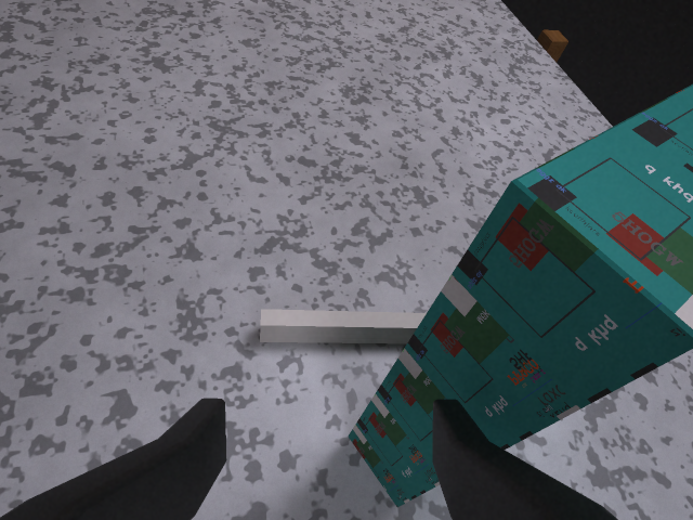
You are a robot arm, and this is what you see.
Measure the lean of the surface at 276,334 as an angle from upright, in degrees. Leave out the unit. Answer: 0
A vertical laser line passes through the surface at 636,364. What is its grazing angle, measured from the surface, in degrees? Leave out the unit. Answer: 0
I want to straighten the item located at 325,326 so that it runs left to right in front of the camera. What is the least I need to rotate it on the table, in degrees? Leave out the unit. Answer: 4
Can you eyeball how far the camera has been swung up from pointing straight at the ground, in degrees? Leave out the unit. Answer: 37
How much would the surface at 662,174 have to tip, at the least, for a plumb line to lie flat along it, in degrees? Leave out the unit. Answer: 90
